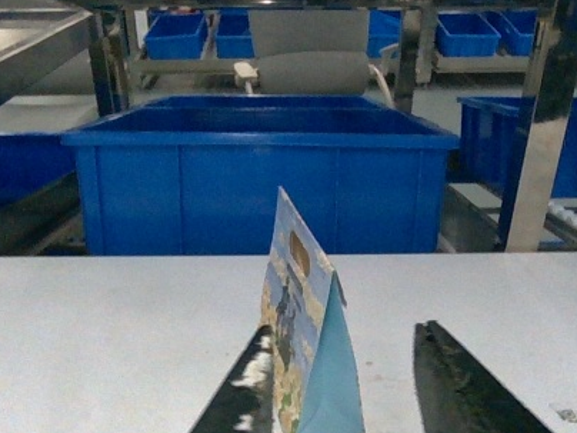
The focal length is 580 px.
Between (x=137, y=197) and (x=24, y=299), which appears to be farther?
(x=137, y=197)

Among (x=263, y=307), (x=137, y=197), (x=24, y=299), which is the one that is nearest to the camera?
(x=263, y=307)

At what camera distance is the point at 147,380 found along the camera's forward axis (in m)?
0.482

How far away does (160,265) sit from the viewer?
0.646m

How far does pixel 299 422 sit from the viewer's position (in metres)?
0.401

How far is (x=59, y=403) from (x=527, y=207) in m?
0.506

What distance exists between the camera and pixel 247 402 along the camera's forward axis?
7.7cm

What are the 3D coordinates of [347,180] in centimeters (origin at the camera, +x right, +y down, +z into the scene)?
(7.2, -4.4, 69.8)

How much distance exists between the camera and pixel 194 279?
2.026 feet

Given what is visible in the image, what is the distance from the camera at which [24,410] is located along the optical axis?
454 mm

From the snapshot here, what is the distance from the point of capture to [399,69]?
127.4 cm

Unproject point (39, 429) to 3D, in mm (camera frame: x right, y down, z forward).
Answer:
(-188, 161, 437)

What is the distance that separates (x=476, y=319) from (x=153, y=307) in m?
0.316

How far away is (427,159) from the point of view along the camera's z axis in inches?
27.25

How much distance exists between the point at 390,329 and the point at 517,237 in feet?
0.711

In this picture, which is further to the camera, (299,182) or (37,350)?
(299,182)

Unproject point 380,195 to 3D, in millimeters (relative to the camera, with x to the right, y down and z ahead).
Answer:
(113, -27, 705)

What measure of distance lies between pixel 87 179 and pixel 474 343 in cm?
47.4

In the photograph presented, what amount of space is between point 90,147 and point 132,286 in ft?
0.609

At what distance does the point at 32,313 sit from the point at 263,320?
243mm

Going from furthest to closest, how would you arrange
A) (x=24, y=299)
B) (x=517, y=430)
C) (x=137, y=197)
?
(x=137, y=197) → (x=24, y=299) → (x=517, y=430)

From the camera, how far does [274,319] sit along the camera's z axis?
465mm

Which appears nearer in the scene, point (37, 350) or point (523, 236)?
point (37, 350)
